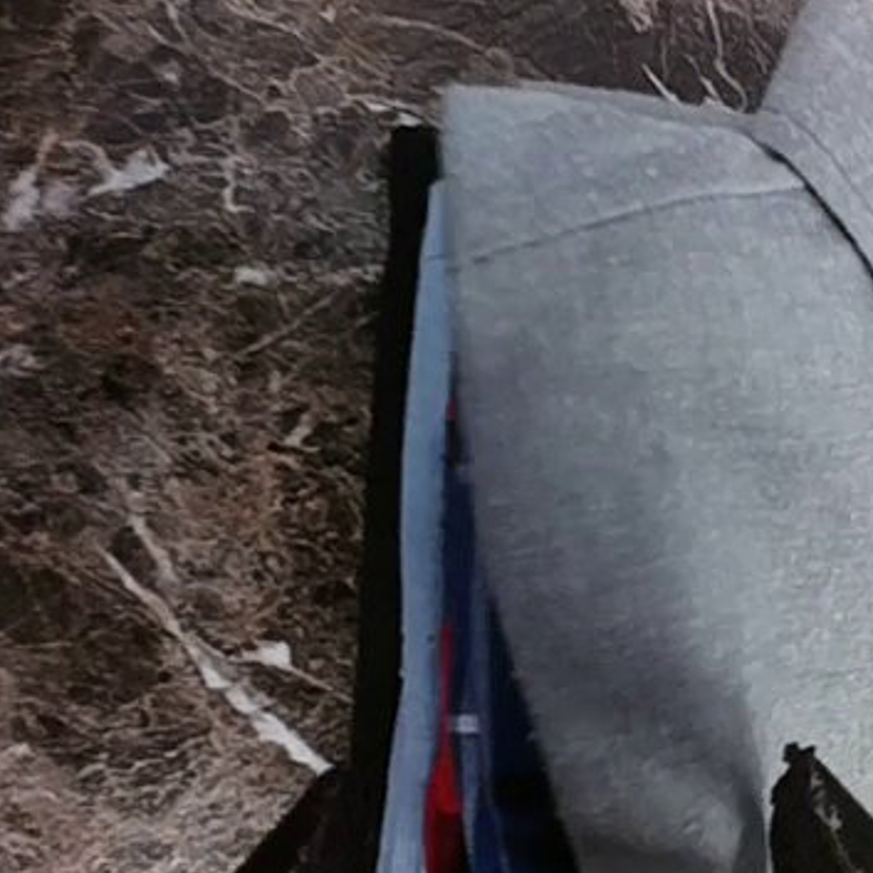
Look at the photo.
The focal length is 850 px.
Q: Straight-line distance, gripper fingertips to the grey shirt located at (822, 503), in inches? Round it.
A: 2 inches
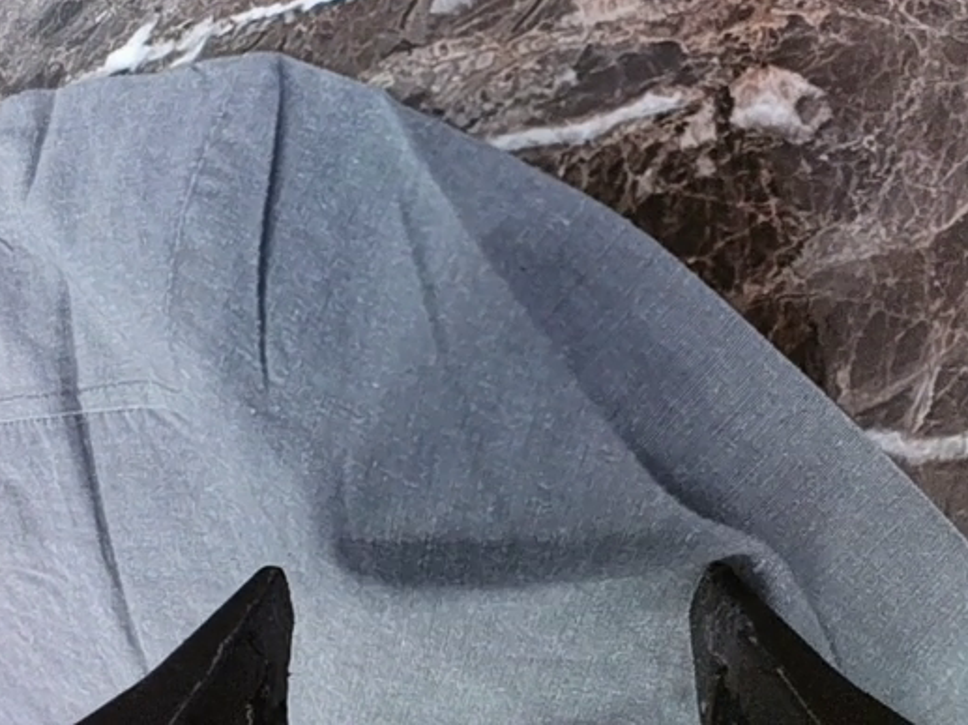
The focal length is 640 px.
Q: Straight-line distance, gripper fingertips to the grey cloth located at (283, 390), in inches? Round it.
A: 2 inches
